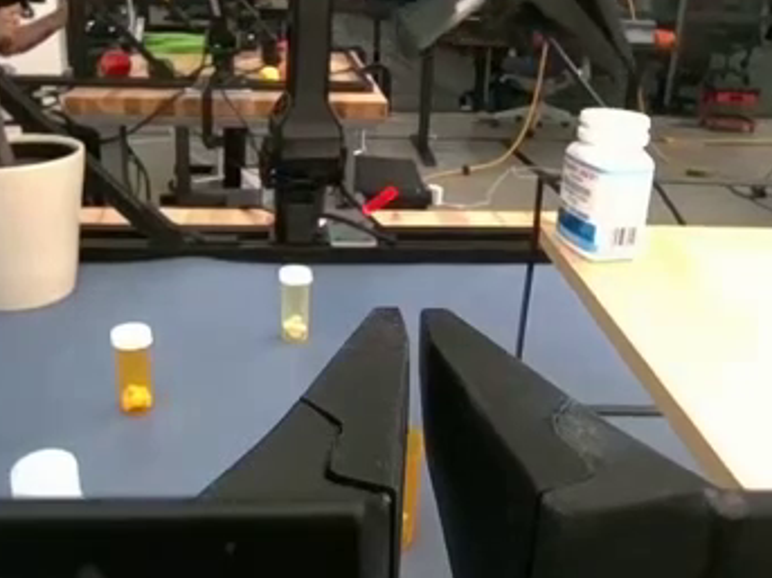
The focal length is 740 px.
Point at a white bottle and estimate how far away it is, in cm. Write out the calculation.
Pixel: (611, 181)
Opposite edges: (597, 260), (614, 108)
Size in pixels = √((614 - 597)² + (260 - 108)²) = 153 px
Physical size ≈ 8.7 cm
Depth = focal length × physical size / size in pixels = 740 × 8.7 / 153 = 42.1 cm
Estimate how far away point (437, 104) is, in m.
4.483
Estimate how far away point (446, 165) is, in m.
3.691
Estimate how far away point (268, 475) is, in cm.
6.0
